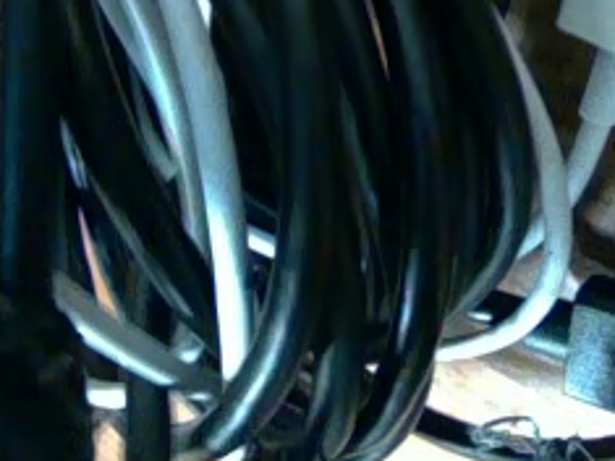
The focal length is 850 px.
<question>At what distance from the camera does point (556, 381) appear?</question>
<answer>11.6 centimeters</answer>
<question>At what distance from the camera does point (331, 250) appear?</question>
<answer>7.5 centimeters</answer>
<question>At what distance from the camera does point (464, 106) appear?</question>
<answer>8.1 centimeters</answer>
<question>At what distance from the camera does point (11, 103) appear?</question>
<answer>7.0 centimeters</answer>
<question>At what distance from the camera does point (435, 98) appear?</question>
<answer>7.9 centimeters</answer>
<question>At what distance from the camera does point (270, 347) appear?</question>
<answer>7.7 centimeters</answer>
